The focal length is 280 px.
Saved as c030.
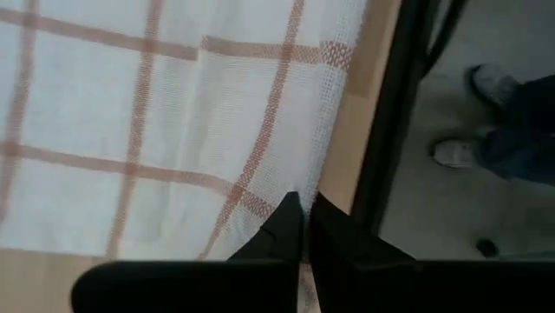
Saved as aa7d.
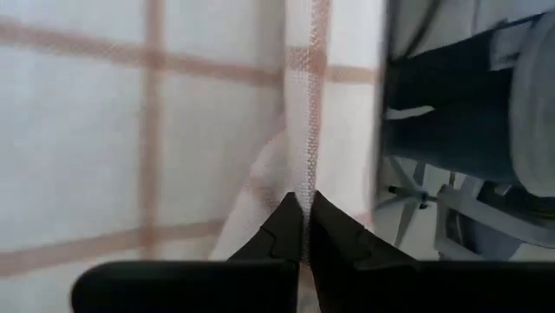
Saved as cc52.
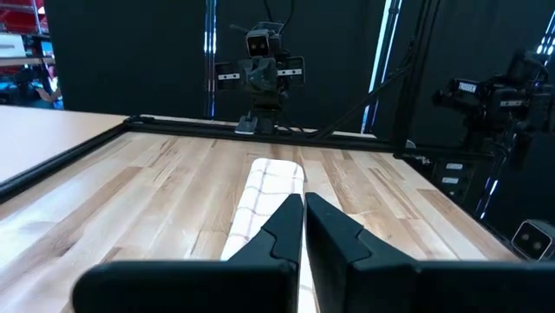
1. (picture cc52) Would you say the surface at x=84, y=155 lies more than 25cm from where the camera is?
yes
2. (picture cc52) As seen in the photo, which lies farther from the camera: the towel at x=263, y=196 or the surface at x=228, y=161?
It's the surface at x=228, y=161.
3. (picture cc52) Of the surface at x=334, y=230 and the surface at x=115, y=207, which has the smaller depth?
The closer one is the surface at x=334, y=230.
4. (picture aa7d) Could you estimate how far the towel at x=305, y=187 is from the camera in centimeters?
The towel at x=305, y=187 sits about 10.0cm away.
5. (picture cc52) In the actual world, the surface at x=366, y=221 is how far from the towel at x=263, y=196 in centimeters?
Roughly 17.3cm.
